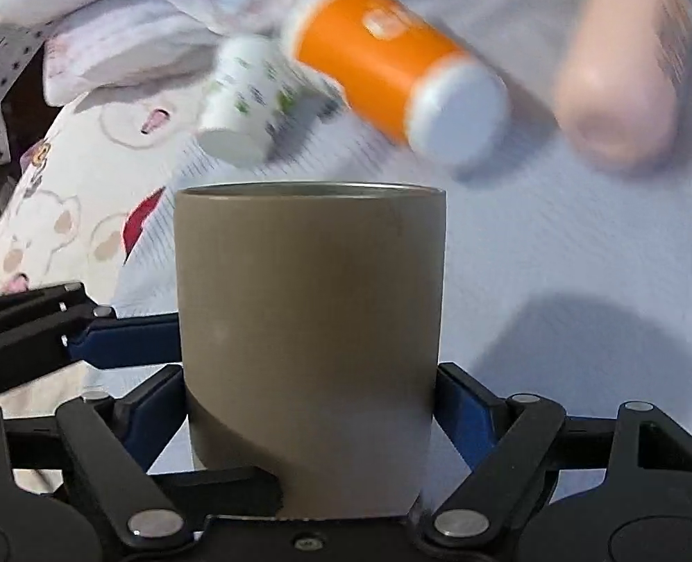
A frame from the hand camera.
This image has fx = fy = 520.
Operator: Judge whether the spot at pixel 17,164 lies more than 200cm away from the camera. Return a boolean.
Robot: false
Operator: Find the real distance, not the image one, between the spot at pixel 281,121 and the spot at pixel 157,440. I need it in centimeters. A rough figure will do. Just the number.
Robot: 29
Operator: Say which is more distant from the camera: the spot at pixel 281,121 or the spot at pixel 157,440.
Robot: spot at pixel 281,121
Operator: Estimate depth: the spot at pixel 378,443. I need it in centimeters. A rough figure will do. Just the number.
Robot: 12
